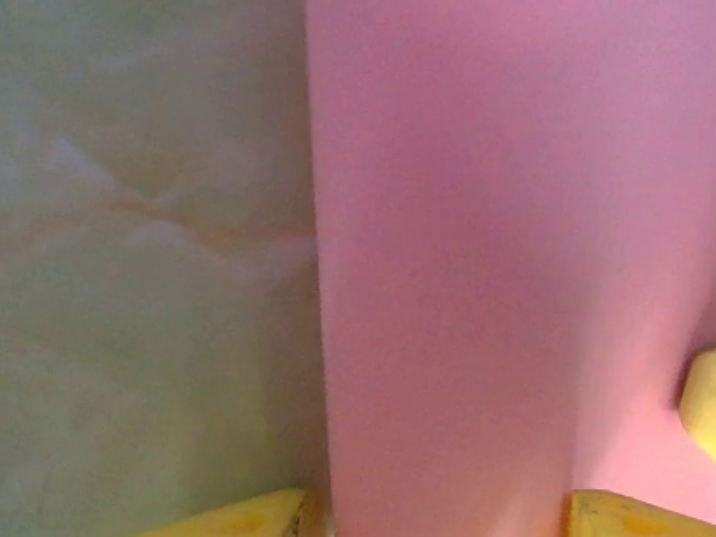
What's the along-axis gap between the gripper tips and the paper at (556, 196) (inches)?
That'd be 0.8 in.
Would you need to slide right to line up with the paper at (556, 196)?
Yes
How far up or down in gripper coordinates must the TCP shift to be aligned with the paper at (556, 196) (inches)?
It's 1.3 in up in the gripper's frame.
